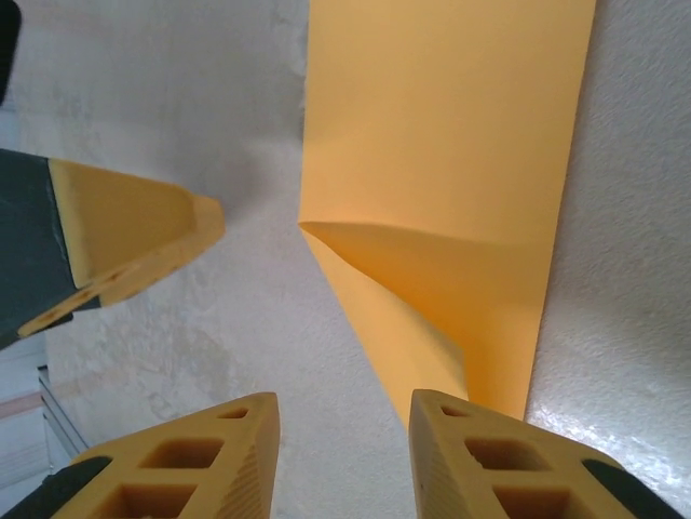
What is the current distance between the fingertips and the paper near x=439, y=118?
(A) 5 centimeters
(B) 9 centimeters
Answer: B
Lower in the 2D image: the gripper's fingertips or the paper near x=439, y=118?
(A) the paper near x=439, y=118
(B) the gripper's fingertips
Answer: B
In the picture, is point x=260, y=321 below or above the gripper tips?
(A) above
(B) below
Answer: A
